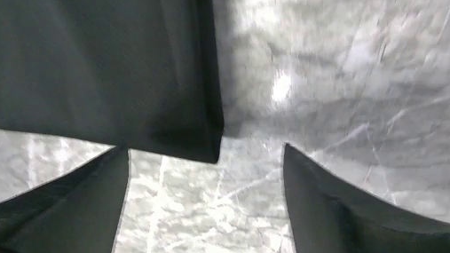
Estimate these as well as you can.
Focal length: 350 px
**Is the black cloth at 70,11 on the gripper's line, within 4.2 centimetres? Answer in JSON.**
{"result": false}

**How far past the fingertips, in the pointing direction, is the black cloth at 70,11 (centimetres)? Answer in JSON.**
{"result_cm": 7.0}

